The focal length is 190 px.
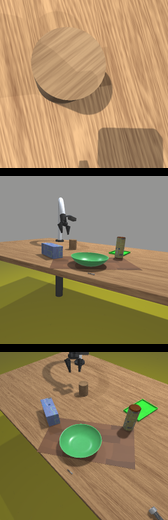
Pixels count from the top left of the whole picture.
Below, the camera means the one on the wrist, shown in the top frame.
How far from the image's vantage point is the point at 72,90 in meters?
0.146

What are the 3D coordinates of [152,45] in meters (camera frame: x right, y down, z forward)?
(0.094, -0.052, 0.255)

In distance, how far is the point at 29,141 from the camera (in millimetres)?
207

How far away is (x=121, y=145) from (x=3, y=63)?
16.8cm

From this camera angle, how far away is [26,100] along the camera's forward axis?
212 millimetres

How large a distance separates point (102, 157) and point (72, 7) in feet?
0.621

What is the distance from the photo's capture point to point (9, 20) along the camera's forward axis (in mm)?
220

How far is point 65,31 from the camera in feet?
0.497

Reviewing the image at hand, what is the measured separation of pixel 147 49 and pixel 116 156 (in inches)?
5.68

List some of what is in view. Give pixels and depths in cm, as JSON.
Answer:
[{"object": "cylinder", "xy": [67, 65], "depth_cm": 14.8}]

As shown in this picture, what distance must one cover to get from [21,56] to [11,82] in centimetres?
3.3

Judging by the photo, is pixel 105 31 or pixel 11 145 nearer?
pixel 11 145

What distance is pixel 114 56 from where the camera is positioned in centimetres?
24.1

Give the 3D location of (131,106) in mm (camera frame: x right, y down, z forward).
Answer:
(60, 29, 236)

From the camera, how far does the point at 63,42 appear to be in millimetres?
150

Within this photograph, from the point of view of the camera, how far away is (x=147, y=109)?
9.46 inches
